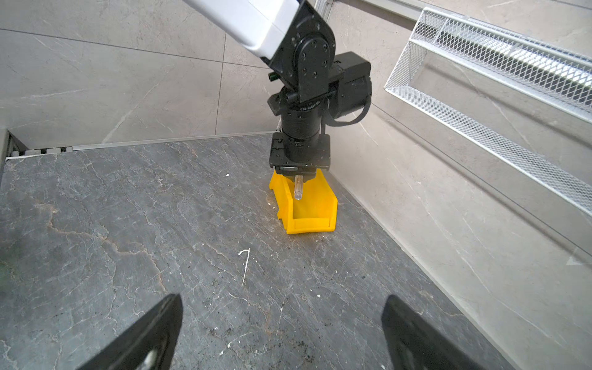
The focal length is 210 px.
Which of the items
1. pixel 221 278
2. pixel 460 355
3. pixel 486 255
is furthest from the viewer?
pixel 486 255

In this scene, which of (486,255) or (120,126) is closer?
(486,255)

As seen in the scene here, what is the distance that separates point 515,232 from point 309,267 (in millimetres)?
396

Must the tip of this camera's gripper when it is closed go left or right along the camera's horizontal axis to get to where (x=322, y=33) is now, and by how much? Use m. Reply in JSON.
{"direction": "right", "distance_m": 0.036}

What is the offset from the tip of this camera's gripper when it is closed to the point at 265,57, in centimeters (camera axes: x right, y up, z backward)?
(-1.6, 15.4, -8.8)

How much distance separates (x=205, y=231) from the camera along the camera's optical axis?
0.399 meters

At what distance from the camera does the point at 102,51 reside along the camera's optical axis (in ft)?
1.357

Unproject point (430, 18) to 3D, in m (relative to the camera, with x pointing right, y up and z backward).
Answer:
(0.245, 0.260, -0.348)

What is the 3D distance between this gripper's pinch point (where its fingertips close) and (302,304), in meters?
0.308

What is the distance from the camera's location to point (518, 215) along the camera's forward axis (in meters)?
0.387

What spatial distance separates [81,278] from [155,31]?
0.453 metres

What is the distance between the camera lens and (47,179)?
371 millimetres

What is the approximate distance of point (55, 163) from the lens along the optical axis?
39.7 cm

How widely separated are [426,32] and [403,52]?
0.138ft

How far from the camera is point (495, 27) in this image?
0.325 m

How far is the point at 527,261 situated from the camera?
0.389 m

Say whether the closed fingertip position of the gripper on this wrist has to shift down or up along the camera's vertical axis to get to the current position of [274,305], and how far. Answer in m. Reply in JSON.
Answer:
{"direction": "down", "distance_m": 0.140}

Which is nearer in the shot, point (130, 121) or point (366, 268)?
point (366, 268)

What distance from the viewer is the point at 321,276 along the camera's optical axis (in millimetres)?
410

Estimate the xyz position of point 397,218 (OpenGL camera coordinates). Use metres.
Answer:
(0.303, -0.088, -0.560)

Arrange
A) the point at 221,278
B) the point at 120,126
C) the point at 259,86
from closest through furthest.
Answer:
the point at 221,278
the point at 120,126
the point at 259,86

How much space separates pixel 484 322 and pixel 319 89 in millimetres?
589

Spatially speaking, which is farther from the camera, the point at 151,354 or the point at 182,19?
the point at 182,19

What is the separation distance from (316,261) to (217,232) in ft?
0.682

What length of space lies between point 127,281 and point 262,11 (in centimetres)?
36.8

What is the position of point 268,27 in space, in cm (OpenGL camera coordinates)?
(-1.4, 11.7, -16.6)

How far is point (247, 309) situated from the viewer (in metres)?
0.331
